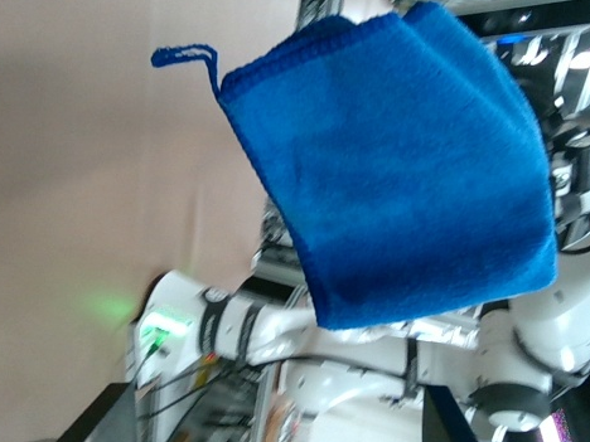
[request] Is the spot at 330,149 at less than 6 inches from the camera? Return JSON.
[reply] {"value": false}
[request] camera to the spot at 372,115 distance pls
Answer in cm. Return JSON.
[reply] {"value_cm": 20.8}
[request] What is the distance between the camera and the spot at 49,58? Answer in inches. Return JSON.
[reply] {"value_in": 21.4}
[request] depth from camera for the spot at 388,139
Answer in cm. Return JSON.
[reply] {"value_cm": 21.1}
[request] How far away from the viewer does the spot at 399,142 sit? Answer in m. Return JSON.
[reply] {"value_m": 0.211}
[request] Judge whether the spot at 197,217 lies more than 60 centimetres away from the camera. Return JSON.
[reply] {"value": true}
